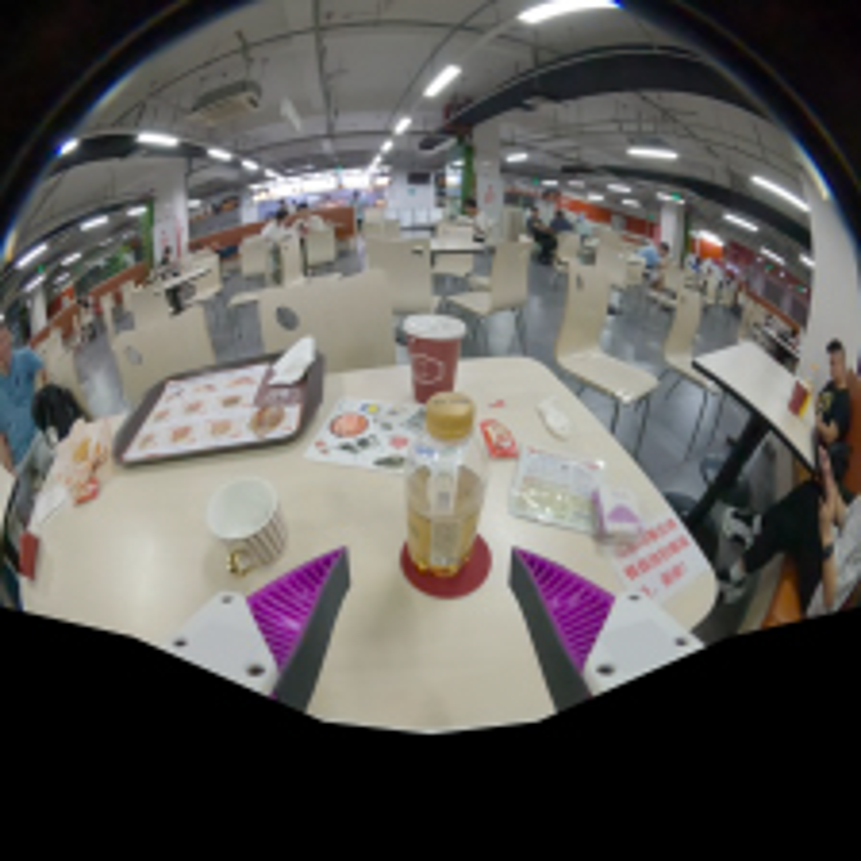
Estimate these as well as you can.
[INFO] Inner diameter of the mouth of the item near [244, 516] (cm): 7.2
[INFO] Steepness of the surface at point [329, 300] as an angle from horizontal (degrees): 74
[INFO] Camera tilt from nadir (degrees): 52
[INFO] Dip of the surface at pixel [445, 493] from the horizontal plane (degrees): 73
